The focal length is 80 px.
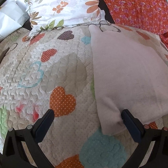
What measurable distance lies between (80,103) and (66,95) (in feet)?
0.105

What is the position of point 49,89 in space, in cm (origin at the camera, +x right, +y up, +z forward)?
(-7.4, -1.2, 16.0)

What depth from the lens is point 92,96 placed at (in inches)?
5.73

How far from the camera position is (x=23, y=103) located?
143 millimetres

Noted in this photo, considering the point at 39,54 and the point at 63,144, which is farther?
the point at 39,54

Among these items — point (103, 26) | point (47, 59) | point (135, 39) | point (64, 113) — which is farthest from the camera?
point (103, 26)

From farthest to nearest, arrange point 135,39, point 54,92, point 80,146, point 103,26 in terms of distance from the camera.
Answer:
point 103,26 > point 135,39 > point 54,92 > point 80,146

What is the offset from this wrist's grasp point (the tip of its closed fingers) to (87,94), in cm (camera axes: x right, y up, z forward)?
(0.1, 1.9, 2.0)

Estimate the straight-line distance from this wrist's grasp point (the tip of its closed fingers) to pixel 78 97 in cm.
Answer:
2.8

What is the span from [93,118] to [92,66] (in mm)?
115

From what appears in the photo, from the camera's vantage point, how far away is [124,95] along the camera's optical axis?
0.102 metres

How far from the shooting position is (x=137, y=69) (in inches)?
4.43

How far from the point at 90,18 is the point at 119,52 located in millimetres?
314

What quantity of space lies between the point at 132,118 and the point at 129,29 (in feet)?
1.466

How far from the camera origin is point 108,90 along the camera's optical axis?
0.363 ft

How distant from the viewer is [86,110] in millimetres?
133

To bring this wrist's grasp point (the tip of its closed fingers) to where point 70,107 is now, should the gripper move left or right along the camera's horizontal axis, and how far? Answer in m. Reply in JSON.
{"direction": "left", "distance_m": 0.030}

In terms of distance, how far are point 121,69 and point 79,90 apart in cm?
8.7

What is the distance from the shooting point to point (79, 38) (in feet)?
0.837

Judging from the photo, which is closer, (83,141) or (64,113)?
(83,141)

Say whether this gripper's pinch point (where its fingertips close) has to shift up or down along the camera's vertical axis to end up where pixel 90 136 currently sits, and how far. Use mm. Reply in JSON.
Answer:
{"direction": "down", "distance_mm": 47}

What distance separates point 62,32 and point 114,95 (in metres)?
0.333

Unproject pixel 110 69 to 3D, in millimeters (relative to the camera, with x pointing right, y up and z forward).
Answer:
(42, 24, 119)

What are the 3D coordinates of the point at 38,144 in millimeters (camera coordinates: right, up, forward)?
(-88, -112, 99)

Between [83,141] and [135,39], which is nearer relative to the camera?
[83,141]

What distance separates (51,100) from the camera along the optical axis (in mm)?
147

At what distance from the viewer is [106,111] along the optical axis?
103 mm
